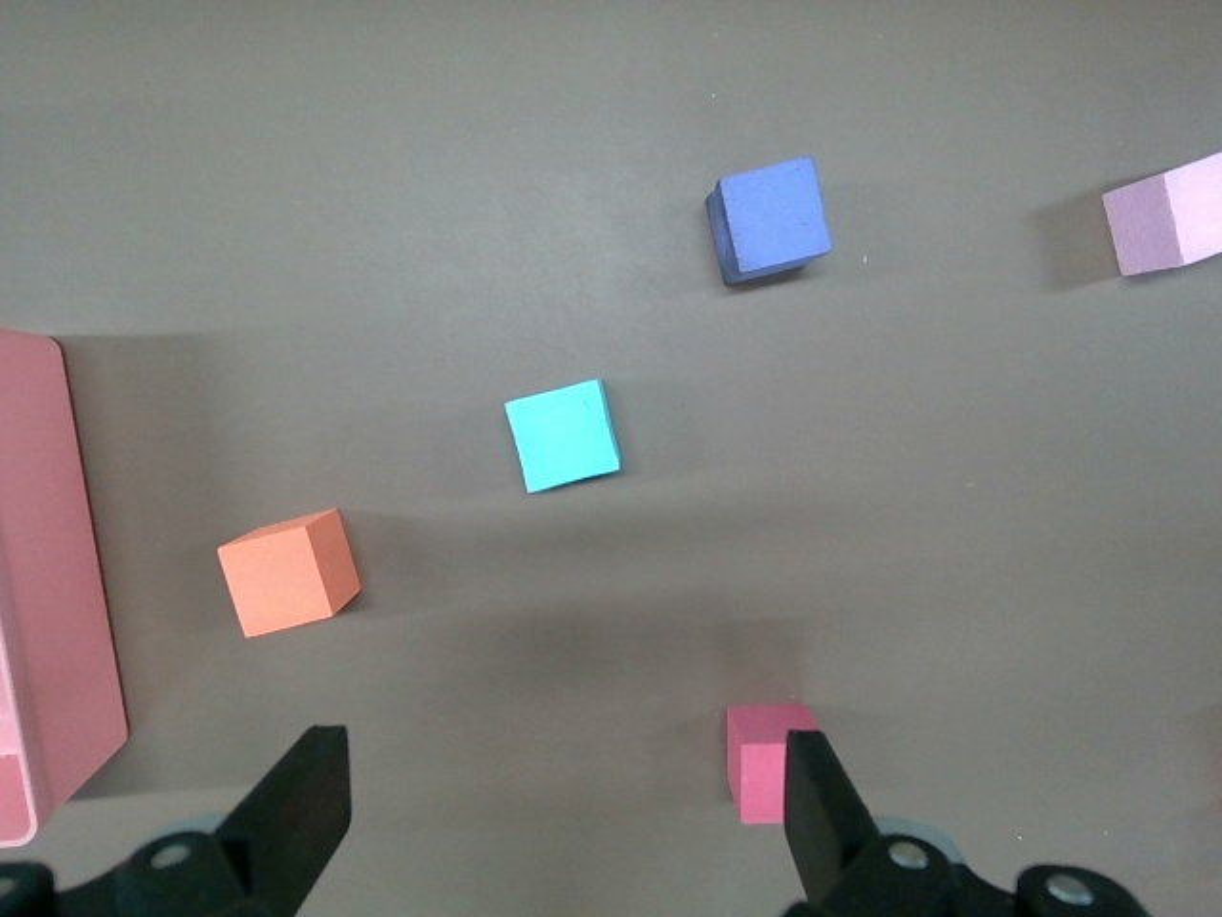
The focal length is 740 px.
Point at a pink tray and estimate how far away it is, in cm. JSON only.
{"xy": [62, 702], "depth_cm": 47.6}
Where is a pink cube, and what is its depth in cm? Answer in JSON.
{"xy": [757, 730], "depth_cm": 51.9}
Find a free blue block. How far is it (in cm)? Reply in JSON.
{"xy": [766, 211], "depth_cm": 45.2}
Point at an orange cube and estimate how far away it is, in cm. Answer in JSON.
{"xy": [291, 572], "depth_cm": 47.2}
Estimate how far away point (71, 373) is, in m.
0.516
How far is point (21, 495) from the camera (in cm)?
45.5
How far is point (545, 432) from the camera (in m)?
0.466
